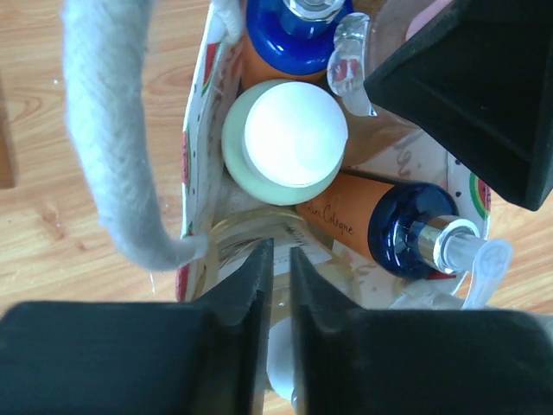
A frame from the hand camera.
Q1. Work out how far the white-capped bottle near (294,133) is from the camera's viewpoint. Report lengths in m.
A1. The camera is separated from the white-capped bottle near (294,133) by 0.150 m.

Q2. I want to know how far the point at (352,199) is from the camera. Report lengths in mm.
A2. The range from the camera to the point at (352,199) is 209 mm.

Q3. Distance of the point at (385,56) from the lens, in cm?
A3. Seen from the camera, the point at (385,56) lies at a depth of 14.5 cm.

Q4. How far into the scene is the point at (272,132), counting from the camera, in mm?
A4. From the viewpoint of this photo, the point at (272,132) is 149 mm away.

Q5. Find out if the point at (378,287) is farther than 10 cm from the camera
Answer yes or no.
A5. Yes

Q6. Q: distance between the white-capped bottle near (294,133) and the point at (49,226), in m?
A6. The point at (49,226) lies at a distance from the white-capped bottle near (294,133) of about 0.250 m.

